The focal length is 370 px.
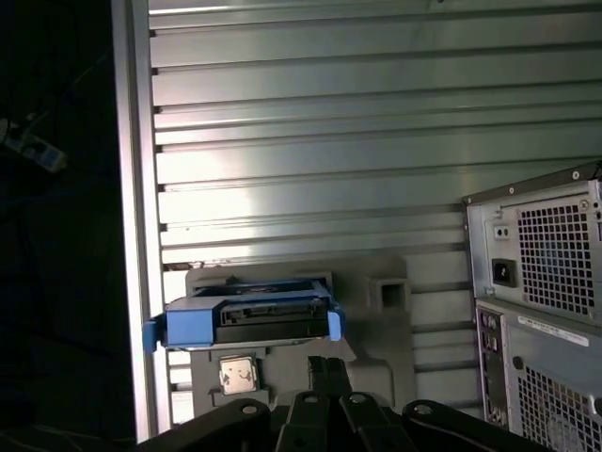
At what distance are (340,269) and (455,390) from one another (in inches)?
6.64

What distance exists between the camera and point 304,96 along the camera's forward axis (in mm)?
377

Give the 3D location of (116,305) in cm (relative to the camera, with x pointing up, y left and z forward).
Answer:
(-23.7, 58.7, 117.4)

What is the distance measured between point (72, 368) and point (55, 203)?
1.724 feet

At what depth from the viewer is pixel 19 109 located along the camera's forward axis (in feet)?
3.869

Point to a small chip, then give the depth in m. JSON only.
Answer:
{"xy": [235, 374], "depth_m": 0.347}

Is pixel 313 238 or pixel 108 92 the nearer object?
pixel 313 238

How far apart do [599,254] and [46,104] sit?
1454mm

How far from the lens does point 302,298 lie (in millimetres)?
237

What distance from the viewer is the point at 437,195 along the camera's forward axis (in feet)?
1.236

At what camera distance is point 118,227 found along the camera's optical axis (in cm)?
118.4

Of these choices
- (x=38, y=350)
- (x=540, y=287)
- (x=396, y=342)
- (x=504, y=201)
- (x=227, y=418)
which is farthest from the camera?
(x=38, y=350)

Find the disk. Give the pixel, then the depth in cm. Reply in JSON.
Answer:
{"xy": [249, 320], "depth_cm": 21.5}

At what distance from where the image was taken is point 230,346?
21.9 centimetres

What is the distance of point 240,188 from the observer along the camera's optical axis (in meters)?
0.373

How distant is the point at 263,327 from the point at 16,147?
1.341 metres

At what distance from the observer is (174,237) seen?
0.370 metres

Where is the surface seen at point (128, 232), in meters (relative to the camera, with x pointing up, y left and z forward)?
(-0.001, 0.172, 0.369)

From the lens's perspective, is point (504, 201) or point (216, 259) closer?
point (504, 201)
